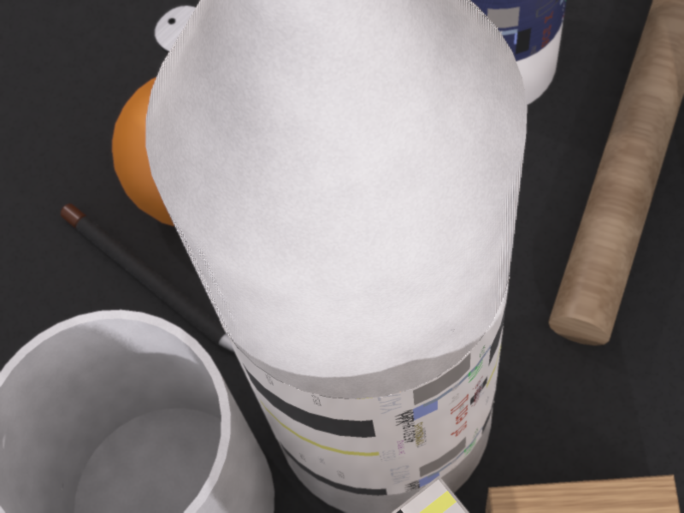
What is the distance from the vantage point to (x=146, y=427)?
0.481m

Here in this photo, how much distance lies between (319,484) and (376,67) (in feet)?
0.811

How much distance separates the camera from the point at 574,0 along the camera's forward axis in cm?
55.6

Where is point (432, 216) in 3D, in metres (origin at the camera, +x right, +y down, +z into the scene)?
(0.019, -0.008, 0.246)

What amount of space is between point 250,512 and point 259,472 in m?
0.016

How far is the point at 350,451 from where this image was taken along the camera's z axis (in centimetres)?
37.3

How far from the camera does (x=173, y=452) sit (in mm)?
476

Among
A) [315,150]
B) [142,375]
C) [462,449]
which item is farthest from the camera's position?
[142,375]

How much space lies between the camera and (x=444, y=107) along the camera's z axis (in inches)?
9.30

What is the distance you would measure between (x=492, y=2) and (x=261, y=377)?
200 mm

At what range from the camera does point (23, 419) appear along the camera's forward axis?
1.340 ft

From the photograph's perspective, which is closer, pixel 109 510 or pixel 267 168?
pixel 267 168

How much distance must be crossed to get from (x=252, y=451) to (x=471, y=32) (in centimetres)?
21.6

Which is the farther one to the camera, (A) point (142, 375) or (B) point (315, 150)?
(A) point (142, 375)

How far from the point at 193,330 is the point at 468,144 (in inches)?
10.94

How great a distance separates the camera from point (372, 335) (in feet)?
0.912

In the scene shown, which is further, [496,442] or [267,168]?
[496,442]

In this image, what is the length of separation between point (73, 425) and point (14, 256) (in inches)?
4.23

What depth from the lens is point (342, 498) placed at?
44.2 cm

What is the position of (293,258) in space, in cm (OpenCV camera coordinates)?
(-1.0, 0.0, 24.7)

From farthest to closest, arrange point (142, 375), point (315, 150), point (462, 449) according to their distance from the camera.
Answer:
point (142, 375), point (462, 449), point (315, 150)

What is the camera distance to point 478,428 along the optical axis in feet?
1.361

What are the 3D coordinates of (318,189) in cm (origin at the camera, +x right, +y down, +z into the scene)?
(-0.5, -1.3, 23.5)
